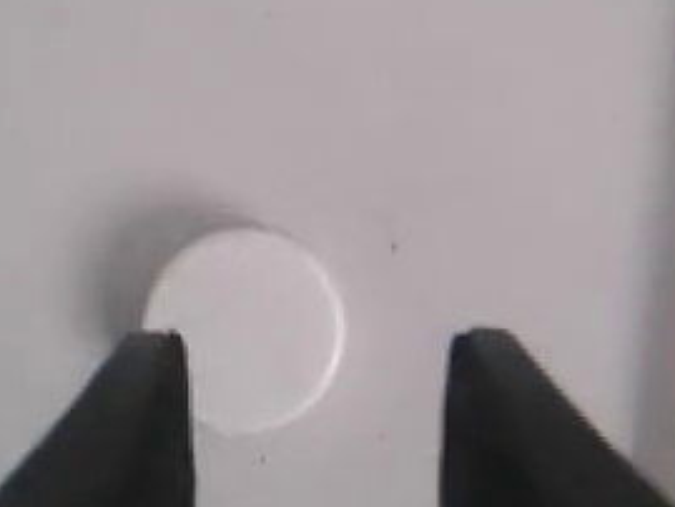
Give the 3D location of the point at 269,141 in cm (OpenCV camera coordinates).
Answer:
(-1.4, -2.3, 25.0)

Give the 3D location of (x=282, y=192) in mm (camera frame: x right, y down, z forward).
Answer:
(-11, -12, 250)

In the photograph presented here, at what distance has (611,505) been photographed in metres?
0.09

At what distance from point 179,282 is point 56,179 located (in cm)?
3.3

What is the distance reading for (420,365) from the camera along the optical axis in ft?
0.82

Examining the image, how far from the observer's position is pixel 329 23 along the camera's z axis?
248mm

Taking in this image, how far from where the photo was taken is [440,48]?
24.8cm

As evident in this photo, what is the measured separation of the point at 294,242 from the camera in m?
0.25

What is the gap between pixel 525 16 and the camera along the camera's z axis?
24.7 centimetres

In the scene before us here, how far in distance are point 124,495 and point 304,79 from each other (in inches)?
6.62

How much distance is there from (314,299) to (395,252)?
0.02 metres

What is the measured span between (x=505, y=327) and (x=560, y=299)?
12 mm

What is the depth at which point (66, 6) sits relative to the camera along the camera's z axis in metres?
0.25

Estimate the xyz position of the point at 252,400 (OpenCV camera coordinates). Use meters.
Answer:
(-0.017, 0.029, 0.251)

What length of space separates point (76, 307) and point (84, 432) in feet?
0.52

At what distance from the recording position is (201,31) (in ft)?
0.81

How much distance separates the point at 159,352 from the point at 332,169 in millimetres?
140

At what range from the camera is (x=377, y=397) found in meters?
0.25
